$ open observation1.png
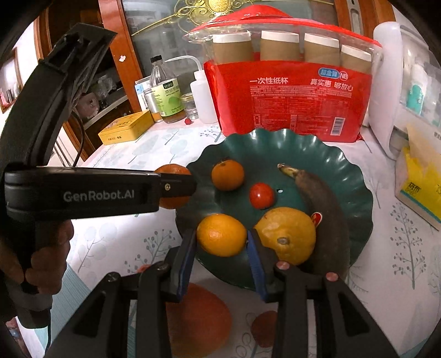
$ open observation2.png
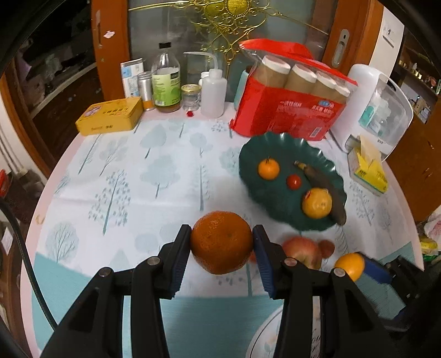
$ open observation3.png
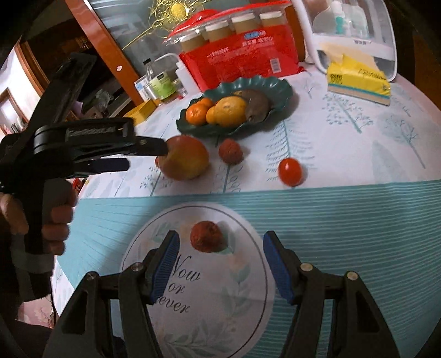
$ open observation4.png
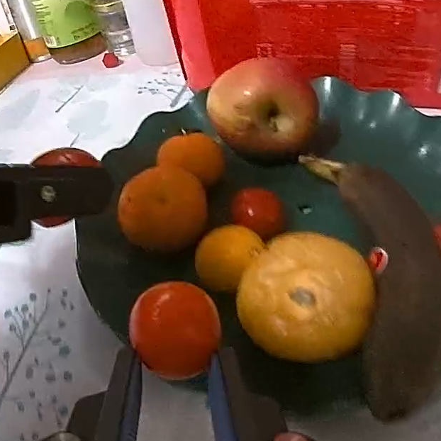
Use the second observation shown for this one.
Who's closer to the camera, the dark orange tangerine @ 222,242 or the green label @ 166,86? The dark orange tangerine
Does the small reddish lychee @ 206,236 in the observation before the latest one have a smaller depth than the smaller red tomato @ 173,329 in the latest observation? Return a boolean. False
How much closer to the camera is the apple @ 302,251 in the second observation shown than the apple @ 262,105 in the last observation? 4.7 centimeters
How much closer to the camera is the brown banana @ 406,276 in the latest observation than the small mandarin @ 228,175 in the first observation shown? 4.5 centimeters
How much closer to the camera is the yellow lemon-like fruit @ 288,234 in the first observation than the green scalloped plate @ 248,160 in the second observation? 20.6 centimeters
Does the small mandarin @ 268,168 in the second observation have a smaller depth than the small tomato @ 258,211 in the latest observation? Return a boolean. False
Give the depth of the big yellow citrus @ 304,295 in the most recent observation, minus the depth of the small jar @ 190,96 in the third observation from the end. -25.4 centimeters
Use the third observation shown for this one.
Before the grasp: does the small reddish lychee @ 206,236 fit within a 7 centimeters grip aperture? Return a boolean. True
